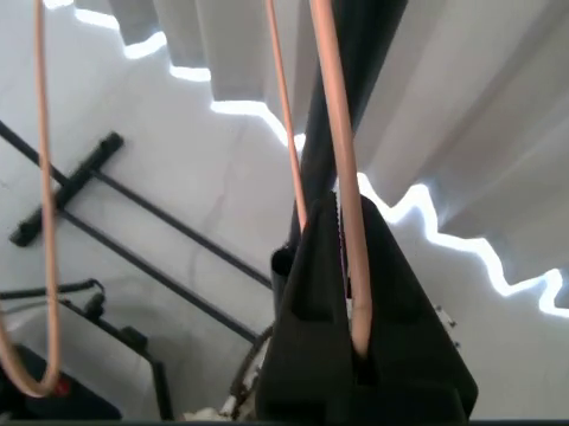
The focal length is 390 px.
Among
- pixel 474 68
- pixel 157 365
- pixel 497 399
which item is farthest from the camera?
pixel 497 399

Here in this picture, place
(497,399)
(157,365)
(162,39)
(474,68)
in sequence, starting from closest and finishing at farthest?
(474,68)
(157,365)
(497,399)
(162,39)

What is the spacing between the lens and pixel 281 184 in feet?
3.899

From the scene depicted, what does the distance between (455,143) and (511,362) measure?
66.6 cm

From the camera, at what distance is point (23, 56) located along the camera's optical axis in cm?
129.8

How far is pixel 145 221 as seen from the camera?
3.754 feet

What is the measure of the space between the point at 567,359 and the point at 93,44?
178.7cm

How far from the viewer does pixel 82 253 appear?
1.106 meters

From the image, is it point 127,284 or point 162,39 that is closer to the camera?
point 127,284

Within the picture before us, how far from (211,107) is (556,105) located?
958 mm

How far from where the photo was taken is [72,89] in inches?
49.95

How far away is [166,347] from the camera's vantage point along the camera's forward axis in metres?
1.042

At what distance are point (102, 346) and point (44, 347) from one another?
0.341ft

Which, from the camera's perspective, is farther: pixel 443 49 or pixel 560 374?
pixel 560 374

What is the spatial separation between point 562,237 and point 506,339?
36.6 cm

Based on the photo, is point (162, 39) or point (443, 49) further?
point (162, 39)

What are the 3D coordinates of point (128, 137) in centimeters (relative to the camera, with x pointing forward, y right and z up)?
(122.9, -48.5, 23.6)

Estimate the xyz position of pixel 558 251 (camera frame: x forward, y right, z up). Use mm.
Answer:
(908, 683, -96)

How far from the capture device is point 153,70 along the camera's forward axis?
50.97 inches

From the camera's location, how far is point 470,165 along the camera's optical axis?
0.874 meters

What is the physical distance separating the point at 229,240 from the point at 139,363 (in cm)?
43.3

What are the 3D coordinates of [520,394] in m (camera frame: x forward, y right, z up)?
(1.023, 0.660, -0.509)

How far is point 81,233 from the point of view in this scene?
1.124m
